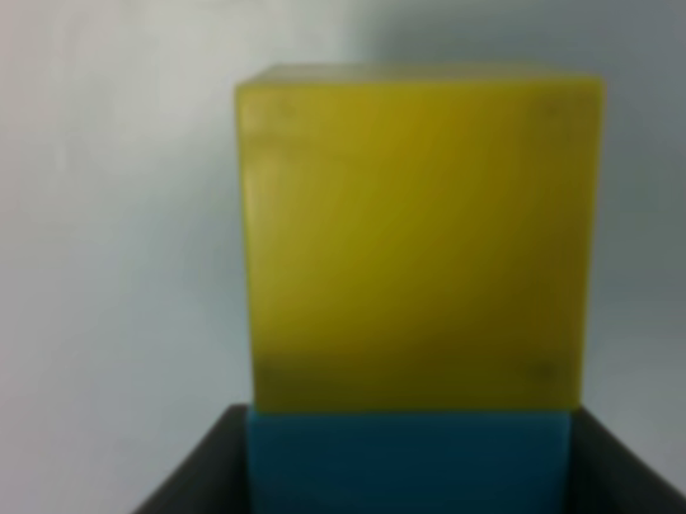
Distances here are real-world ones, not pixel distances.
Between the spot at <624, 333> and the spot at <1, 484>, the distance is 16.7 centimeters.
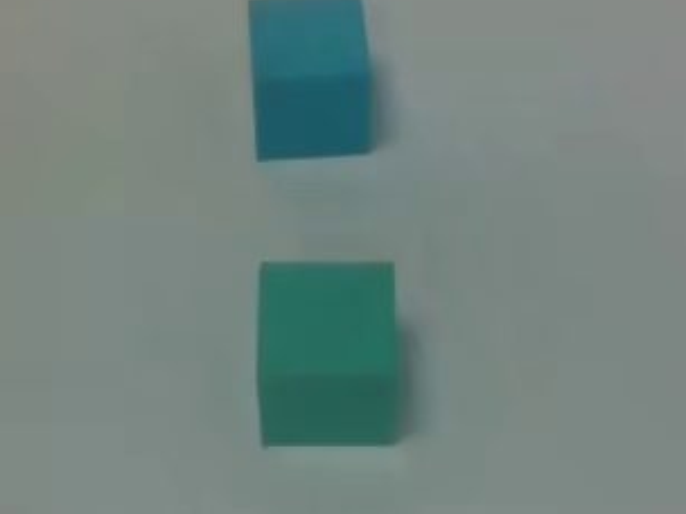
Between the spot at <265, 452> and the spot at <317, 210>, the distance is 10.0 centimeters.
